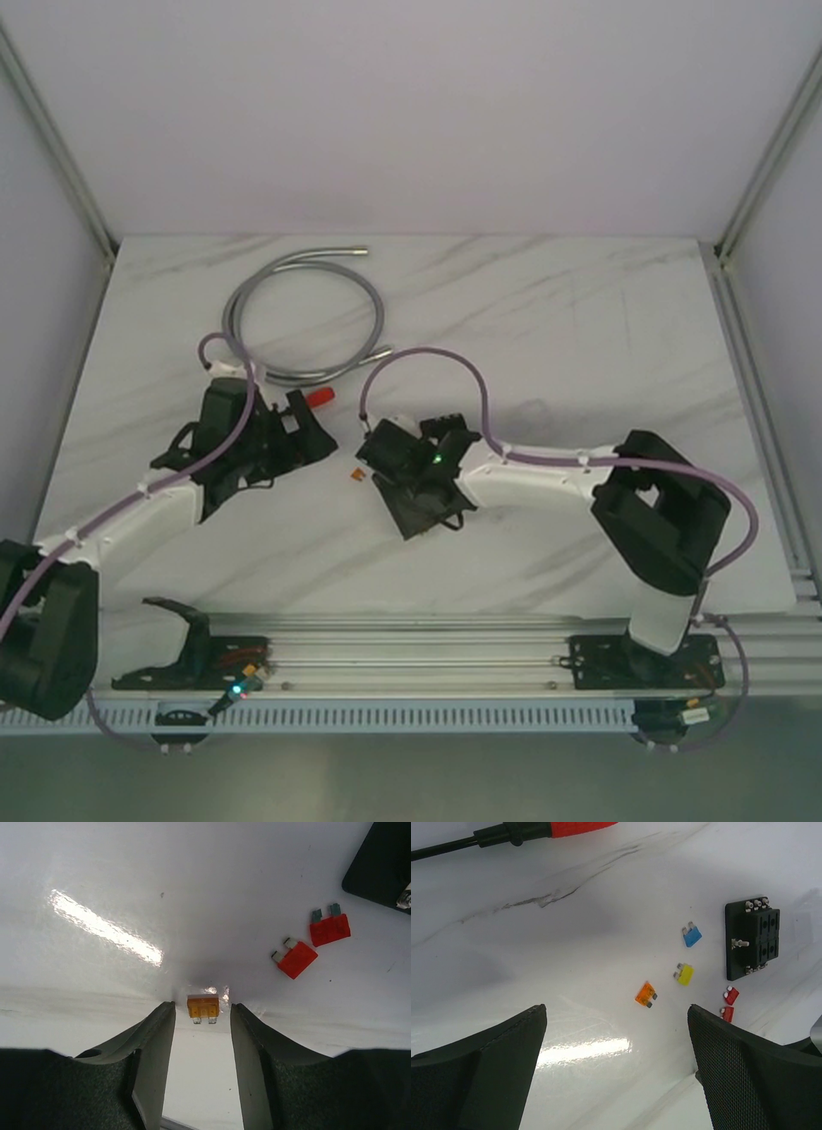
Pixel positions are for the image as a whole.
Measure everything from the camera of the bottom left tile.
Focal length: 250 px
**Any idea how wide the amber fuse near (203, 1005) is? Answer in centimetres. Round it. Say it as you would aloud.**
Two centimetres

